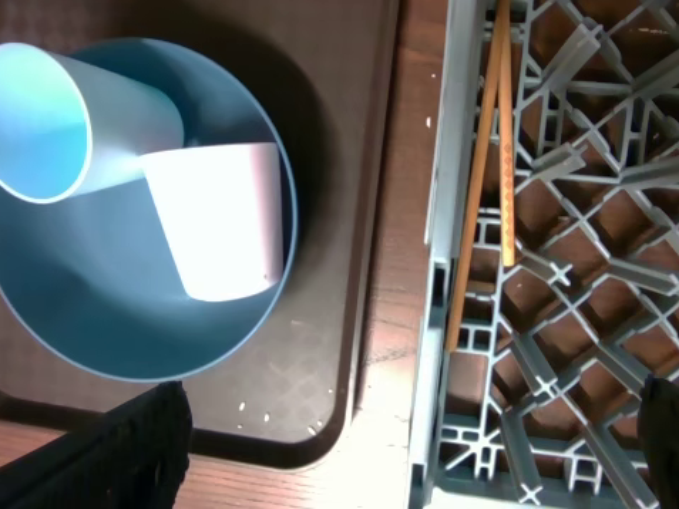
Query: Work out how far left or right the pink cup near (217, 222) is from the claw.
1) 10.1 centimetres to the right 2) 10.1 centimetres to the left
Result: 2
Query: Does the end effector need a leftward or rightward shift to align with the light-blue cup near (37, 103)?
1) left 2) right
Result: 1
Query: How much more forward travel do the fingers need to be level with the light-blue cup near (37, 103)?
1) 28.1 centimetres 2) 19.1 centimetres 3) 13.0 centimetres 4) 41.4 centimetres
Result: 2
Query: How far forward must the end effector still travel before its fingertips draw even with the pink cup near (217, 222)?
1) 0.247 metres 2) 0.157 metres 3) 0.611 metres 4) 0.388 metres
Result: 2
